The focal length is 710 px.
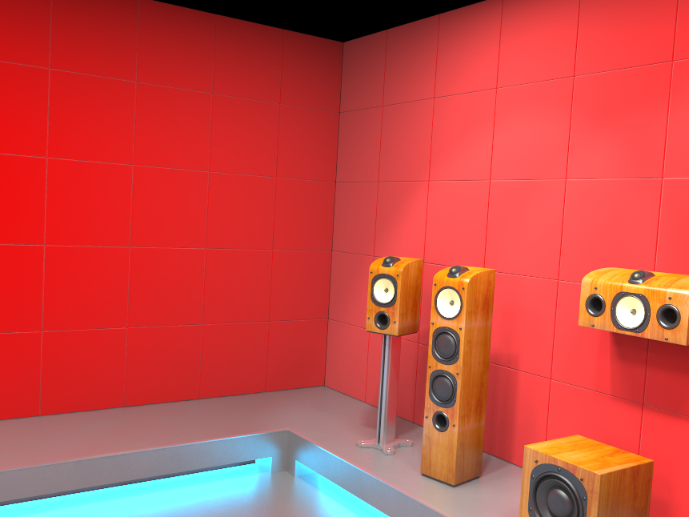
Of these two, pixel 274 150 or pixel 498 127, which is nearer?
pixel 498 127

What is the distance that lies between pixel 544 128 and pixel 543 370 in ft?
4.03

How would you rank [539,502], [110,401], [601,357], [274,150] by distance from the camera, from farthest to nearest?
[274,150] > [110,401] > [601,357] > [539,502]

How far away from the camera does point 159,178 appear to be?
14.4 feet

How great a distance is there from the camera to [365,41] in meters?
4.88

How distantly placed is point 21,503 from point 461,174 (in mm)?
2914

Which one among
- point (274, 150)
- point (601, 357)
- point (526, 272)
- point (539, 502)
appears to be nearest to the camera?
point (539, 502)

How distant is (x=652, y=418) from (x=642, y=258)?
70cm

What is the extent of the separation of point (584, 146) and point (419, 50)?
141cm

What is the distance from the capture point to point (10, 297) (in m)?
3.94

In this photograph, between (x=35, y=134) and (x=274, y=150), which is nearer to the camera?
(x=35, y=134)

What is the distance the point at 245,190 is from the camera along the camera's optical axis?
4737mm

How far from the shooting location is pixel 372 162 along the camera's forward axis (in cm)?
480

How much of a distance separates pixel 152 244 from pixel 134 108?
2.74ft

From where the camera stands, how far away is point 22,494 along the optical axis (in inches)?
130

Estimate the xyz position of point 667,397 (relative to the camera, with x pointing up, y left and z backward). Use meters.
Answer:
(-0.60, -1.39, -3.09)

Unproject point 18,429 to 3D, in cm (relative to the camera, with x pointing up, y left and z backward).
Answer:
(-94, 178, -383)

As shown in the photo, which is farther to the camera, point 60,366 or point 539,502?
point 60,366

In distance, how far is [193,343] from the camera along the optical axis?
181 inches

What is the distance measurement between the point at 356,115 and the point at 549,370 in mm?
2272

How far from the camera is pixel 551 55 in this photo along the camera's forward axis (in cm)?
361

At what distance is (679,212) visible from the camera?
10.0ft

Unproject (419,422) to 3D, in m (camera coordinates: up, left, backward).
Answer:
(-1.01, -0.46, -4.38)
